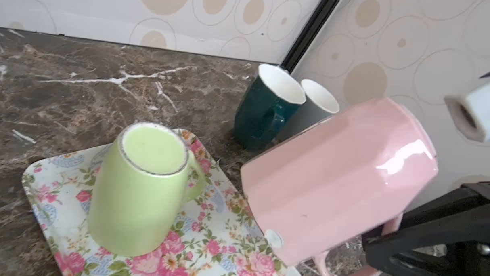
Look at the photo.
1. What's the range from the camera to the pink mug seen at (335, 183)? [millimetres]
169 mm, roughly.
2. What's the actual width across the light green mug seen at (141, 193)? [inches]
Approximately 3 in.
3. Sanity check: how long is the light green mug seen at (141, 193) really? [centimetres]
Roughly 12 cm at its longest.
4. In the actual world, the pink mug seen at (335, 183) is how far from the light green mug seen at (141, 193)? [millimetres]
Straight line: 139 mm.
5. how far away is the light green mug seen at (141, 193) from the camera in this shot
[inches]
Looks like 8 in.
